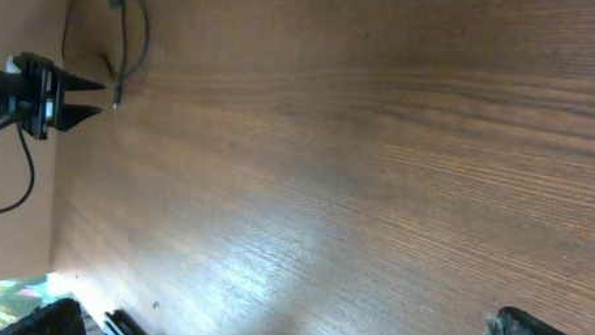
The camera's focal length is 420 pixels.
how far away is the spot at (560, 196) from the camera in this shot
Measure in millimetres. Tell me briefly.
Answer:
Measured from the camera, the spot at (560, 196) is 221 millimeters away.
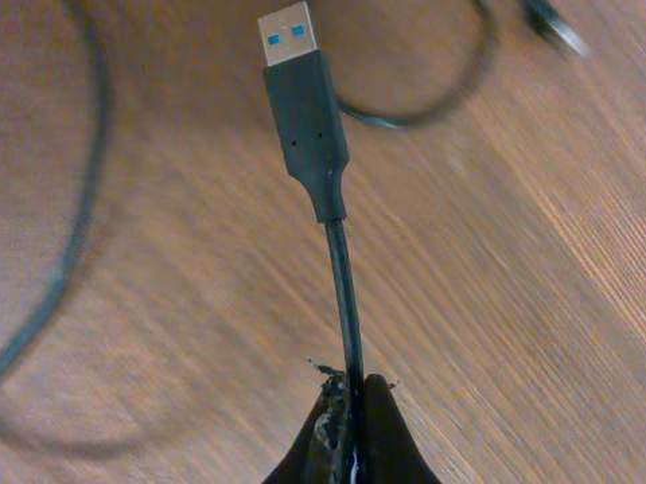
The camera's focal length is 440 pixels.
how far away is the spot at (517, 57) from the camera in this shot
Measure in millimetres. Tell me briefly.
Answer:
Measured from the camera, the spot at (517, 57) is 185 millimeters away.
